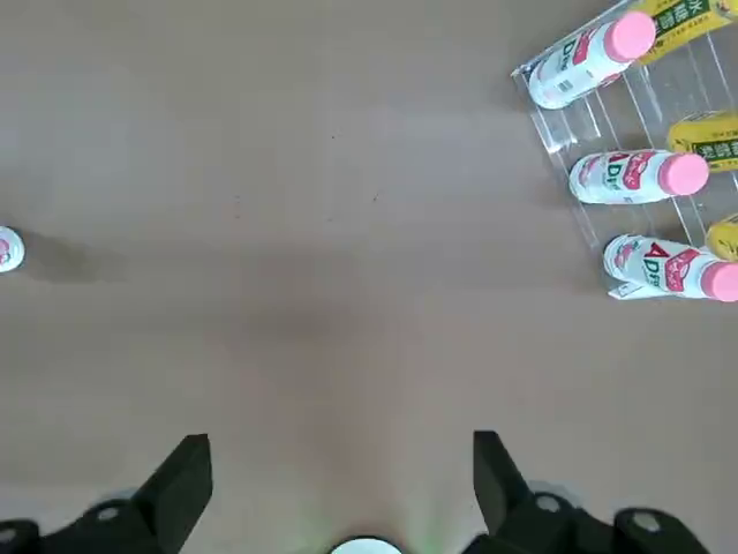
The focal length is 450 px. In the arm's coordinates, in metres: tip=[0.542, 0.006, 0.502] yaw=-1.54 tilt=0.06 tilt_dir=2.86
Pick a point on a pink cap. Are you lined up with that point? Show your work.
Pink cap: at (631, 35)
Where the gripper would land: (372, 256)
Gap right in the picture ~ 0.239 m
Gap up in the picture ~ 0.226 m
Picture right, in the arm's axes = (cos(yaw), sin(yaw)) = (cos(-1.54), sin(-1.54)) = (0.031, -1.000)
Picture up, in the arm's axes = (-sin(yaw), cos(yaw)) = (1.000, 0.031)
Move = gap right * picture right + gap up * picture up = 0.239 * (0.031, -1.000) + 0.226 * (1.000, 0.031) = (0.233, -0.232) m
Target = tip + move = (0.542, 0.006) + (0.233, -0.232) = (0.775, -0.226) m
Length of the move = sqrt(0.233**2 + (-0.232)**2) = 0.329 m
Lined up (within 0.02 m)? 0.329 >= 0.02, so no
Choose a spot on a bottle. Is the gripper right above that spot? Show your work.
Bottle: at (601, 52)
Where the gripper would land: (372, 256)
Gap right in the picture ~ 0.223 m
Gap up in the picture ~ 0.217 m
Picture right, in the arm's axes = (cos(yaw), sin(yaw)) = (cos(-1.54), sin(-1.54)) = (0.031, -1.000)
Picture up, in the arm's axes = (-sin(yaw), cos(yaw)) = (1.000, 0.031)
Move = gap right * picture right + gap up * picture up = 0.223 * (0.031, -1.000) + 0.217 * (1.000, 0.031) = (0.224, -0.216) m
Target = tip + move = (0.542, 0.006) + (0.224, -0.216) = (0.766, -0.210) m
Length of the move = sqrt(0.224**2 + (-0.216)**2) = 0.311 m
Lined up (within 0.02 m)? 0.311 >= 0.02, so no
